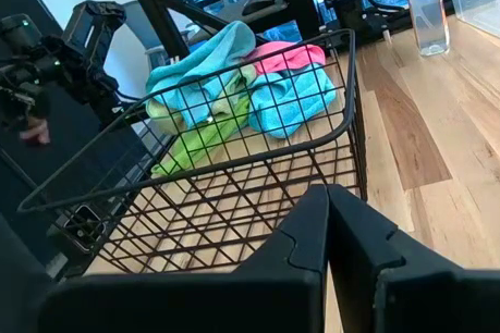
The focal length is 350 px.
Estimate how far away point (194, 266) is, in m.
0.339
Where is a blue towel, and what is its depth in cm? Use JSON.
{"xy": [230, 45], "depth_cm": 53.0}
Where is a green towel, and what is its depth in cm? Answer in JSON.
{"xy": [208, 134], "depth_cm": 53.9}
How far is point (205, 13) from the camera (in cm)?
71.4
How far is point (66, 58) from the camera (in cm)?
74.7
